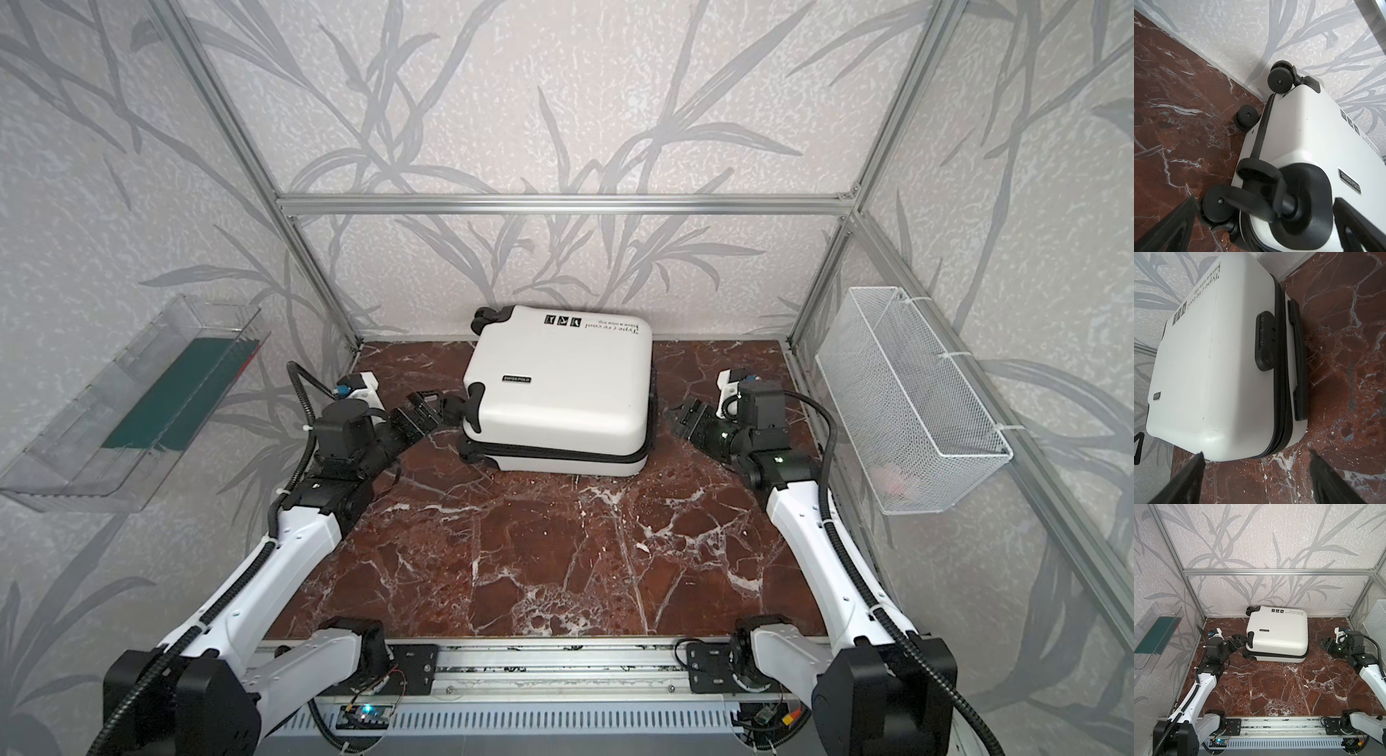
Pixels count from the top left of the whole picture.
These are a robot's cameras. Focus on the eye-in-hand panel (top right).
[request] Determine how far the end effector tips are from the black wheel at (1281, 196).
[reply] about 0.055 meters
